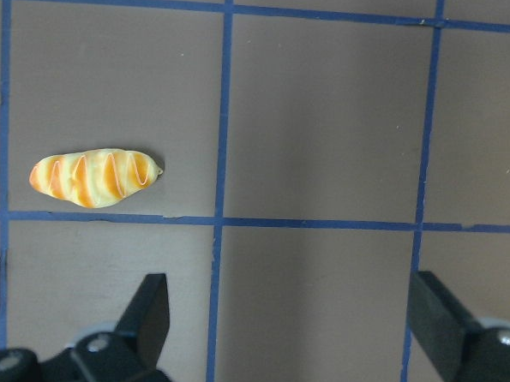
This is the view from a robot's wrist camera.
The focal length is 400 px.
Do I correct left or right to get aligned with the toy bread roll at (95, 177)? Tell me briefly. left
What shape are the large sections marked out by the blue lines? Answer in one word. Rectangular
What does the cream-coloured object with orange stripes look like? It looks like a small toy bread roll or pastry.
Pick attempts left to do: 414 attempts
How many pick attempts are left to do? There are 414 pick attempts left to do.
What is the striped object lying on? A grey surface with blue lines
